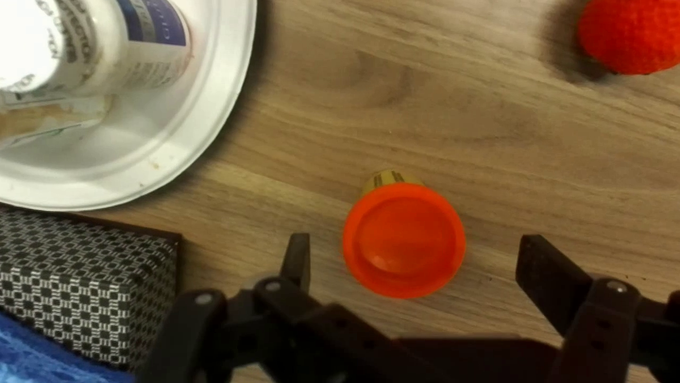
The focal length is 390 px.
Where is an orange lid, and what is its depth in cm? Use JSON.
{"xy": [403, 241], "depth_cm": 16.4}
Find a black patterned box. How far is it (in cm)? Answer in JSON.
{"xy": [79, 271], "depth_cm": 17.3}
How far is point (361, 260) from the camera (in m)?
0.17
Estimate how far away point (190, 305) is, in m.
0.10
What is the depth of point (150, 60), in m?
0.16
